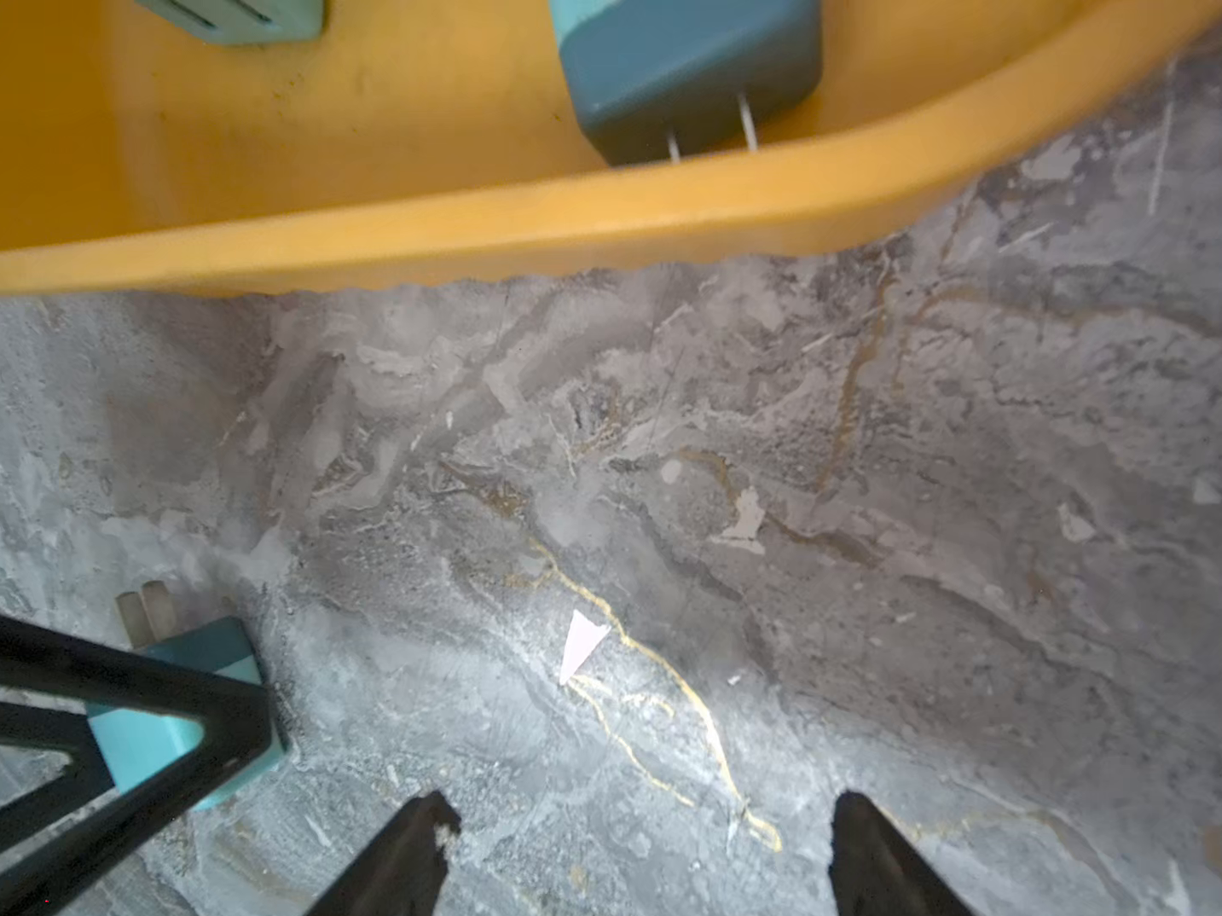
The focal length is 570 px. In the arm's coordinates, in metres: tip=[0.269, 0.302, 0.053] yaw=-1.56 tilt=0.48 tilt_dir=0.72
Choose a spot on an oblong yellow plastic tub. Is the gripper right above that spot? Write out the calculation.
Oblong yellow plastic tub: pixel (78, 151)
Spot straight below the gripper: (705, 725)
Error right in the image ≈ -0.162 m
Error up in the image ≈ 0.129 m
Image right, in the arm's axes = (cos(yaw), sin(yaw)) = (cos(-1.56), sin(-1.56)) = (0.011, -1.000)
Image up, in the arm's axes = (-sin(yaw), cos(yaw)) = (1.000, 0.011)
Move = error right × image right + error up × image up = -0.162 × (0.011, -1.000) + 0.129 × (1.000, 0.011) = (0.127, 0.163) m
Goal = tip + move = (0.269, 0.302) + (0.127, 0.163) = (0.396, 0.465) m
Distance to move = √(0.127² + 0.163²) = 0.207 m
Lined up (within 0.02 m)? 0.207 ≥ 0.02, so no
